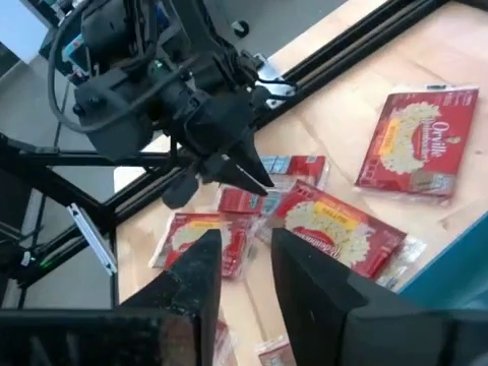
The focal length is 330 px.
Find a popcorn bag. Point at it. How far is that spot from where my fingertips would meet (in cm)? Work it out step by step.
Where the fingertips would meet: pixel (244, 241), depth: about 10.9 cm
Popcorn bag: pixel (413, 158), depth: about 40.0 cm
Forward = object depth - fingertip depth = 40.0 - 10.9 = 29.1 cm
Right of the fingertips: about 23.5 cm
Down from the fingertips: about -5.2 cm
Total distance = sqrt(forward^2 + right^2 + down^2) = sqrt(29.1^2 + 23.5^2 + (-5.2)^2) = 37.8 cm
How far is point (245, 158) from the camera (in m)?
0.393
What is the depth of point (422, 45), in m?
0.503
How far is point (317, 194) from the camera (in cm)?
44.2
